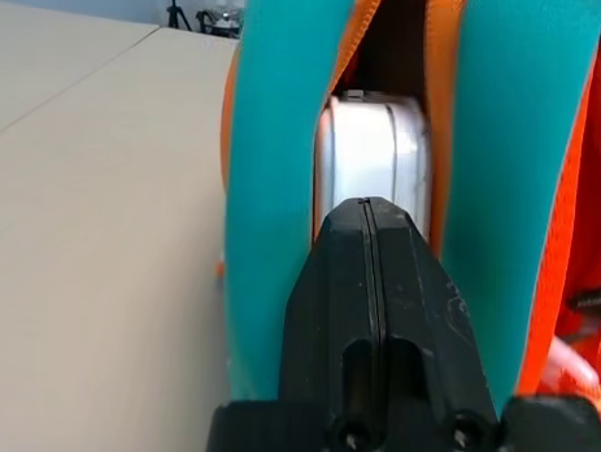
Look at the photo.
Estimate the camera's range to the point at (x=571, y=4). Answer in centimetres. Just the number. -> 9.0
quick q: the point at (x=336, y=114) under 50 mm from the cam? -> Nope
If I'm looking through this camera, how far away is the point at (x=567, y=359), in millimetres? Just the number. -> 168
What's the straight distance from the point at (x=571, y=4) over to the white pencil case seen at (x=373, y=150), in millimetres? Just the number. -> 46
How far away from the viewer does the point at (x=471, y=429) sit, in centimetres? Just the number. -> 6.2
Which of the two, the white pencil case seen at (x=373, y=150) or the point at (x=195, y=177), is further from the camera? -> point at (x=195, y=177)
